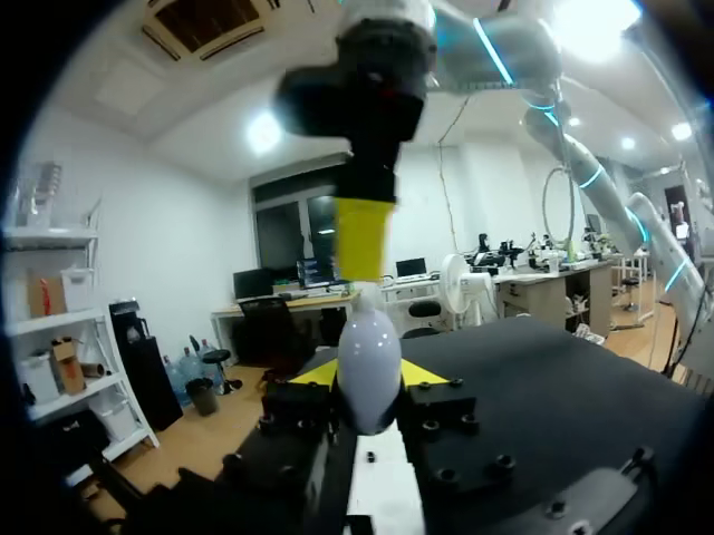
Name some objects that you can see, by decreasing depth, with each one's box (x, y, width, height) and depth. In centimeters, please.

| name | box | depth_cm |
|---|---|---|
| black computer monitor | [396, 257, 30, 21] | 247.5 |
| black computer monitor | [233, 269, 40, 30] | 238.8 |
| black computer monitor | [297, 257, 40, 32] | 232.9 |
| wooden desk | [211, 292, 148, 60] | 230.4 |
| black office chair | [402, 300, 40, 39] | 193.4 |
| black office chair | [238, 296, 78, 81] | 180.9 |
| black stool | [202, 349, 40, 46] | 168.5 |
| black trash bin | [185, 378, 34, 39] | 130.4 |
| white electric fan | [440, 254, 50, 69] | 118.5 |

